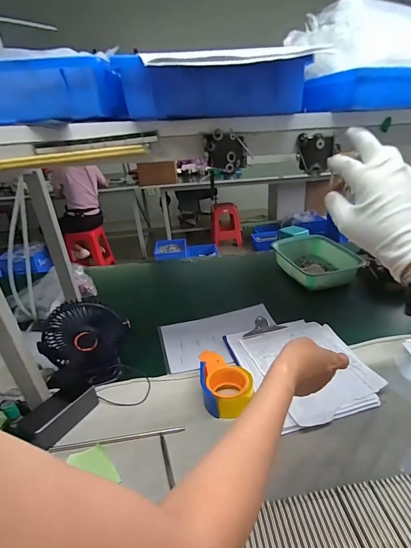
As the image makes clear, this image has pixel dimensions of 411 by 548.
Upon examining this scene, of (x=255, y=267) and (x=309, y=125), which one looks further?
(x=255, y=267)

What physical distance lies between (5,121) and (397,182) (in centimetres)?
47.7

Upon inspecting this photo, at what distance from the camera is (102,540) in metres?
0.120

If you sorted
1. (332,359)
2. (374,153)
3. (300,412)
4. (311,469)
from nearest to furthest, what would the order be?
1. (374,153)
2. (332,359)
3. (311,469)
4. (300,412)

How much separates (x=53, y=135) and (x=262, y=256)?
1102 millimetres

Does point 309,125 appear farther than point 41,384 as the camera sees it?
No

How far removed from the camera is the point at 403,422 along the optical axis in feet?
1.689

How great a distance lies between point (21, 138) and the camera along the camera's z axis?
47.3 cm

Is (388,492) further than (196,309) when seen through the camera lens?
No

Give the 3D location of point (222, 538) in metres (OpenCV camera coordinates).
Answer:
(0.010, 0.161, 0.175)

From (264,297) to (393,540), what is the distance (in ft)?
3.843

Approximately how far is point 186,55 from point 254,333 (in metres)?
0.572

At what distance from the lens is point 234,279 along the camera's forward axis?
1.475 m

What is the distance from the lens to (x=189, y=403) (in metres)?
0.616

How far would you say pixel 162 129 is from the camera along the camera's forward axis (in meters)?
0.467

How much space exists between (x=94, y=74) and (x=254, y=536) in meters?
0.616

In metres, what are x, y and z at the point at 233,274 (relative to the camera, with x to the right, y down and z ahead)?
(0.130, 0.014, 1.462)

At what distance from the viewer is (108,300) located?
1323mm

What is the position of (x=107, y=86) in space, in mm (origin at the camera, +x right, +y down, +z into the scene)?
(-128, -245, 496)

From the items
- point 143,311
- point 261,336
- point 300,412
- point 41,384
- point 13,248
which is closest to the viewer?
point 300,412

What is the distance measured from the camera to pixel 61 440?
56.8 centimetres

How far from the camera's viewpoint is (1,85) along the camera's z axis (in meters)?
0.462

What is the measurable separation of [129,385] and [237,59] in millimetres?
580
